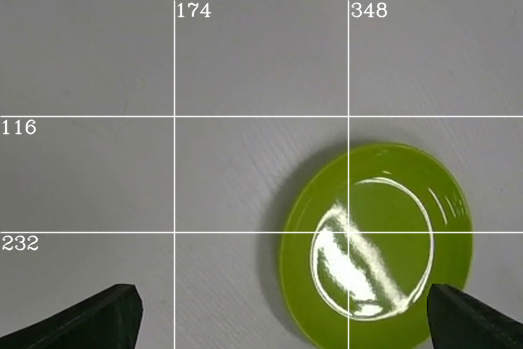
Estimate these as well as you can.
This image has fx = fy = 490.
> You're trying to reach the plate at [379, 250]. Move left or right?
For the plate at [379, 250], it's right.
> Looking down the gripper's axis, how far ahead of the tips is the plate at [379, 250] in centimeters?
The plate at [379, 250] is 12.6 centimetres ahead.
